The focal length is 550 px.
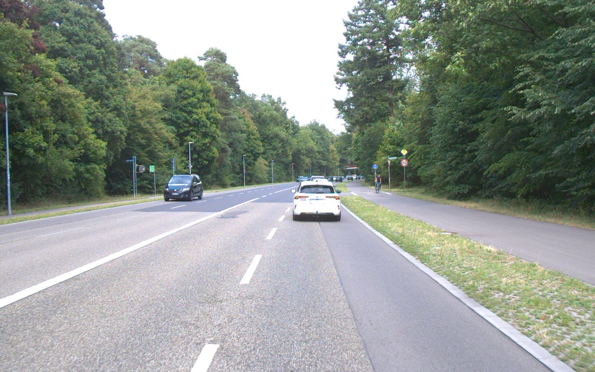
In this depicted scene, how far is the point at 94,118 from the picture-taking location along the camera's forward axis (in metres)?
39.7

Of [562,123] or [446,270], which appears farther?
[562,123]

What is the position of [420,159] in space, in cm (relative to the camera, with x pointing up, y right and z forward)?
(198, 953, 4245)

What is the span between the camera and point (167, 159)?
198 feet

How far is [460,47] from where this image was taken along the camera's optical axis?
2195 centimetres

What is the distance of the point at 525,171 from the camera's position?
934 inches

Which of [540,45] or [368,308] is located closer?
[368,308]

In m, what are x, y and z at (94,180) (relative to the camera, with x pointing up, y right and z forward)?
(0.35, -14.08, 37.85)

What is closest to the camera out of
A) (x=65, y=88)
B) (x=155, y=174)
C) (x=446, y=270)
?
(x=446, y=270)

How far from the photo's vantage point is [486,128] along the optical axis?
2623 cm

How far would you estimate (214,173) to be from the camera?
7367cm

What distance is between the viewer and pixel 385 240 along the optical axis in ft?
45.4

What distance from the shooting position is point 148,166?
56.5 meters

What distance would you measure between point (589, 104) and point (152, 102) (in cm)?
4652

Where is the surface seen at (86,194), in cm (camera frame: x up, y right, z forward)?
(-60, -1524, 3942)

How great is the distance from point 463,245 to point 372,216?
9993mm

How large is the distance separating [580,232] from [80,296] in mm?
12188

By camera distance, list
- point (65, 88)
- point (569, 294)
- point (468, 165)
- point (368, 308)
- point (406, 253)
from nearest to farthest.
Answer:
point (368, 308) < point (569, 294) < point (406, 253) < point (468, 165) < point (65, 88)

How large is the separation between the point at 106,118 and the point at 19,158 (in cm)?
1395

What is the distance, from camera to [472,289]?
7.62m

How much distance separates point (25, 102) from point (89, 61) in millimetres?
16081

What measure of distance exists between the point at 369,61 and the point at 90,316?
66928mm
